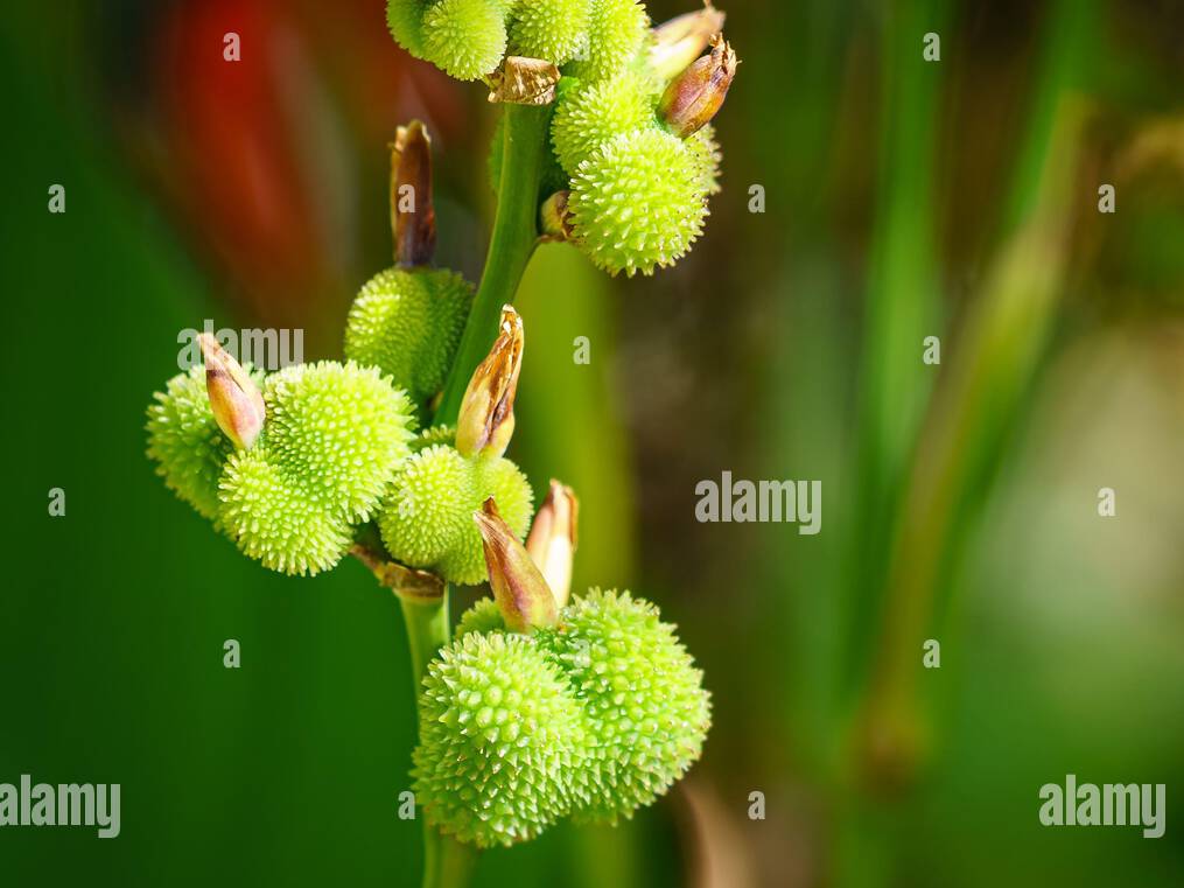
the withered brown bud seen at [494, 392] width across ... 4 millimetres
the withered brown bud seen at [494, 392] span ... 14 millimetres
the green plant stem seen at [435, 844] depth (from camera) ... 197 millimetres
